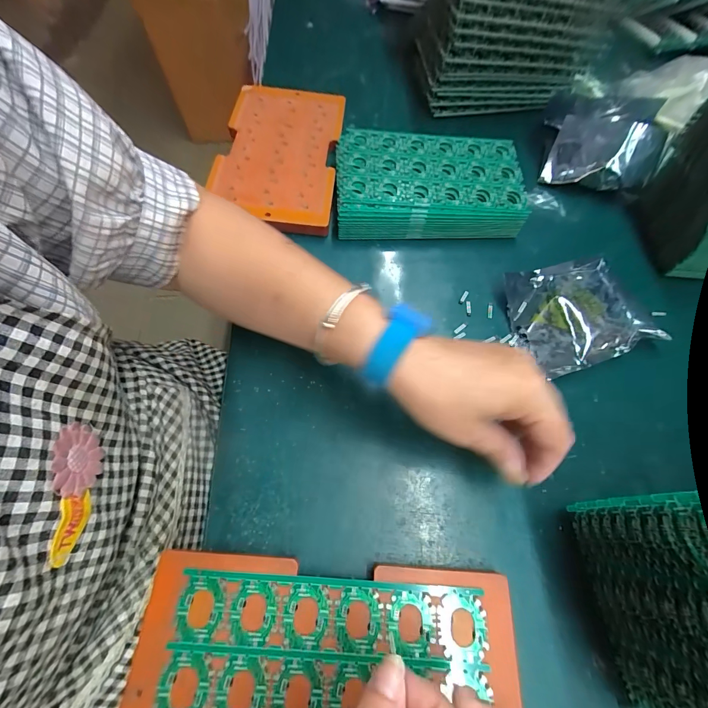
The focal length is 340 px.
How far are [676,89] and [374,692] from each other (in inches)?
28.86

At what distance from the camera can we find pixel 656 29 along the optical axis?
51.6cm

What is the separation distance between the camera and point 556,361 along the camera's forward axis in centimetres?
31.2

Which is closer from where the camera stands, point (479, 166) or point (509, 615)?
point (509, 615)

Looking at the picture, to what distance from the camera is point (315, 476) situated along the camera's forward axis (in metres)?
0.270

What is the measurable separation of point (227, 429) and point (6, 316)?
0.525ft

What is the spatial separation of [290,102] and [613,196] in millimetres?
426

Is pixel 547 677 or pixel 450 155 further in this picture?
pixel 450 155

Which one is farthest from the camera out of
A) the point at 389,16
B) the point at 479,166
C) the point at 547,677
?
the point at 389,16

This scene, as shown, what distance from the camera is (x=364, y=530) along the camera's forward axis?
25.6 cm

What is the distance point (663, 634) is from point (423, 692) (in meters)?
0.143

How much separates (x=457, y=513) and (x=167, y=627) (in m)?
0.212

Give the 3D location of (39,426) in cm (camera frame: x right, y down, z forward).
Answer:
(-15.9, 3.6, 17.0)

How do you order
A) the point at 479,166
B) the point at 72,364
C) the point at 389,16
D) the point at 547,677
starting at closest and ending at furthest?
the point at 72,364
the point at 547,677
the point at 479,166
the point at 389,16

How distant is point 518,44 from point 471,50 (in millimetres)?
56

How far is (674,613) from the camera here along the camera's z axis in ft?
0.589

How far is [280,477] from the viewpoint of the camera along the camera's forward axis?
0.269 m

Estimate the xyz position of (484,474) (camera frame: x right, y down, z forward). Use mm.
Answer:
(106, 98, 272)

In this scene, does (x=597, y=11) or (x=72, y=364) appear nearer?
(x=72, y=364)

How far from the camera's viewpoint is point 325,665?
0.209 meters

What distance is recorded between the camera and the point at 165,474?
0.284 m

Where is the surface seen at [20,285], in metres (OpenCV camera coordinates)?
(-0.157, -0.032, 0.159)

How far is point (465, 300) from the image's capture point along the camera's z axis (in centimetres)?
34.7
